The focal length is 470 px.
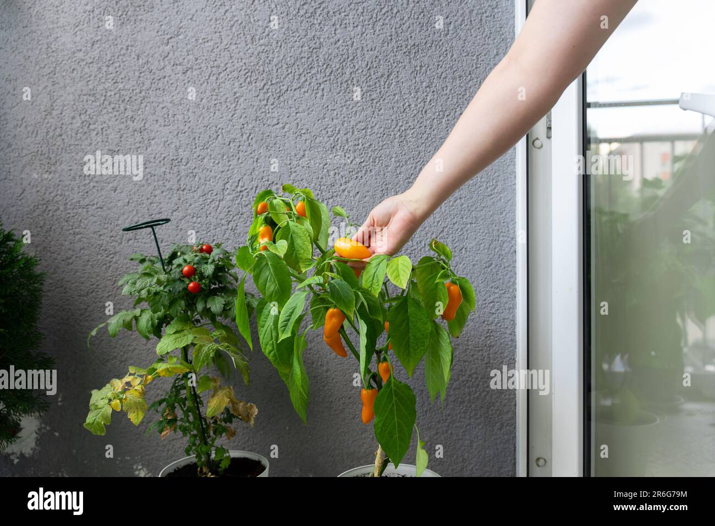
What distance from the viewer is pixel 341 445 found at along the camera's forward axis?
3.88 ft

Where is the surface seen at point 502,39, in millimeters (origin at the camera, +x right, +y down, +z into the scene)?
(356, -547, 1139)

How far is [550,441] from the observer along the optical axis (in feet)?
3.61

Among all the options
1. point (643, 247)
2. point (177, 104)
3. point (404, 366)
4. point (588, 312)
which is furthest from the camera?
point (177, 104)

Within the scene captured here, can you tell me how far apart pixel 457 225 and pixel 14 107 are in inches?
46.1

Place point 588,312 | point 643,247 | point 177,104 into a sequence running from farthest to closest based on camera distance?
1. point 177,104
2. point 588,312
3. point 643,247

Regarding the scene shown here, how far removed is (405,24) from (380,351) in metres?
0.82

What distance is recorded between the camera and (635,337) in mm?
848

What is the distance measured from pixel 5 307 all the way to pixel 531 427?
1229 millimetres

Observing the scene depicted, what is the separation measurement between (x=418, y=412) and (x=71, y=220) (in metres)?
1.01

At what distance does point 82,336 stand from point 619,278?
1.25 metres

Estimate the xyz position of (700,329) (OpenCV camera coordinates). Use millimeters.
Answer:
(511, 99, 693)

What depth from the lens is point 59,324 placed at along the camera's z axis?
3.90 ft

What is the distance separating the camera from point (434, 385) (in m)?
0.73

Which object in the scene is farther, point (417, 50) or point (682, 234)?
point (417, 50)

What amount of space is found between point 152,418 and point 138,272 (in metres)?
0.43

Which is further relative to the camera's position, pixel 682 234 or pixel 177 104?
pixel 177 104

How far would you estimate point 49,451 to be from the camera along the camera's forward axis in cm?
119

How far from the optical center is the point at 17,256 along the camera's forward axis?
106 centimetres

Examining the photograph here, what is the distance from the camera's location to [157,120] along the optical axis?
1177 mm

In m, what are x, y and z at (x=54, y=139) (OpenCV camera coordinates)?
(-0.77, -0.32, 1.19)

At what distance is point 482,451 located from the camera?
3.84 ft

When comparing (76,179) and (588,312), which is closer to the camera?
(588,312)
